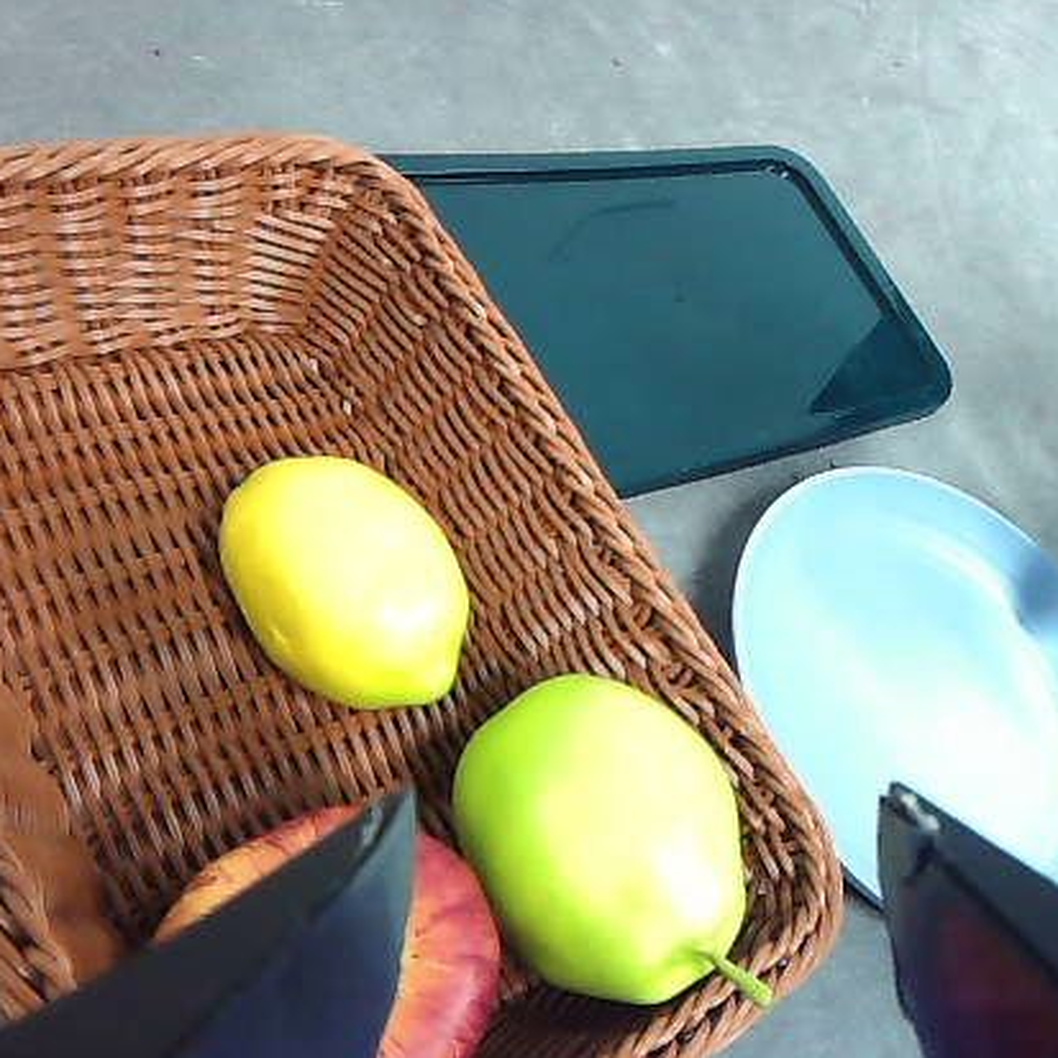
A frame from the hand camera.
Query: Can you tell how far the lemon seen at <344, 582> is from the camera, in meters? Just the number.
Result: 0.294
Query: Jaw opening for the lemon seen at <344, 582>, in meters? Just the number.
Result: 0.055
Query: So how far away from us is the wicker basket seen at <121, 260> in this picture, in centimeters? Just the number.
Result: 34.6
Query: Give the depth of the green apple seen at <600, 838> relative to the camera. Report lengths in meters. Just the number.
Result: 0.273
